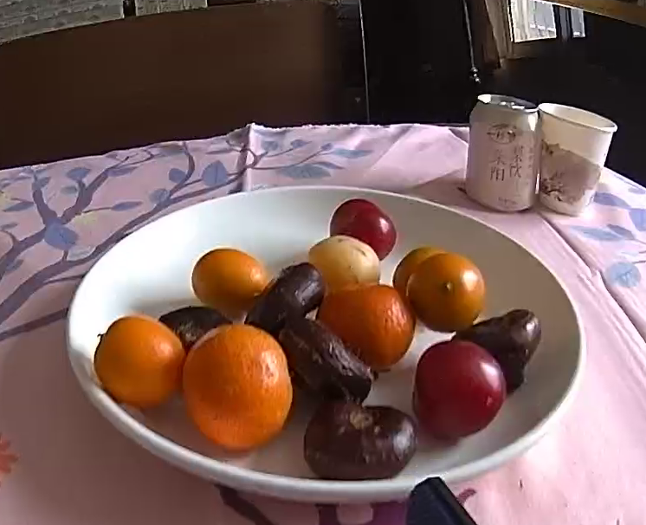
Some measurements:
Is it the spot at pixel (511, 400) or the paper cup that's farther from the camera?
the paper cup
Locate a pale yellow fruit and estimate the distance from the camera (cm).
(345, 262), 28 centimetres
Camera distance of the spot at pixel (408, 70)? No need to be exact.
approximately 110 centimetres
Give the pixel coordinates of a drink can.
(501, 152)
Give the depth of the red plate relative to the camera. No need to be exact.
red plate not visible
